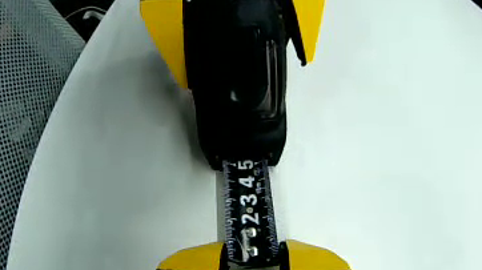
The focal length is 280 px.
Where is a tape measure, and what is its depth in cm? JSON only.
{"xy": [246, 192], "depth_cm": 13.2}
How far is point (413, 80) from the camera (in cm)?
20.6
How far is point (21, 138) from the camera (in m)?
0.178
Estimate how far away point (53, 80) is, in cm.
22.7
